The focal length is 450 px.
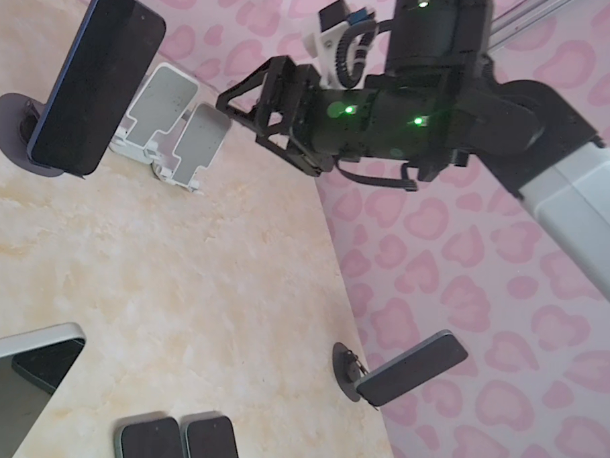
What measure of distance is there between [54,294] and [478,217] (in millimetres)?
720

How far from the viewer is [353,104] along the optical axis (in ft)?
1.421

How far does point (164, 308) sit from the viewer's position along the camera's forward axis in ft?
1.493

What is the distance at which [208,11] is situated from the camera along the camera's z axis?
2.177ft

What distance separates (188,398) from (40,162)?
0.258 metres

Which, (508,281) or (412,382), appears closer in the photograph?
(412,382)

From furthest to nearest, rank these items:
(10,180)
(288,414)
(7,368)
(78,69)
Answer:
(288,414)
(10,180)
(78,69)
(7,368)

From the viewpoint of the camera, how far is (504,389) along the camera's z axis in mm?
809

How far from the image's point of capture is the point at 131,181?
485mm

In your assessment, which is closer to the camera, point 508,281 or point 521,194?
point 521,194

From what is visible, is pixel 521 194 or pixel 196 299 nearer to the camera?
pixel 521 194

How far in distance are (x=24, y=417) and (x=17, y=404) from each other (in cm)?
1.8

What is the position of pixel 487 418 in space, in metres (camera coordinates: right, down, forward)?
(0.262, 0.276, 0.808)

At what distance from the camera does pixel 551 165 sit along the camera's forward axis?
1.222 ft

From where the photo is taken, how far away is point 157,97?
47.1 centimetres

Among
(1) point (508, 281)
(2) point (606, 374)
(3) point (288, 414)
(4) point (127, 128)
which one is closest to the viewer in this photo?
(4) point (127, 128)

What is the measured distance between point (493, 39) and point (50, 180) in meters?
0.777

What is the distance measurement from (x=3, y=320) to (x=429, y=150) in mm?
359

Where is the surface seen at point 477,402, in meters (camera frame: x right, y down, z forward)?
(0.252, 0.258, 0.820)

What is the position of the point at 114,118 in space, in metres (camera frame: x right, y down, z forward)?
(-0.168, -0.093, 0.374)

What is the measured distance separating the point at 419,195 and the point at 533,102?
558 mm

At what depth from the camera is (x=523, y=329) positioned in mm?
814

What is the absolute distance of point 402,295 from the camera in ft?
2.969
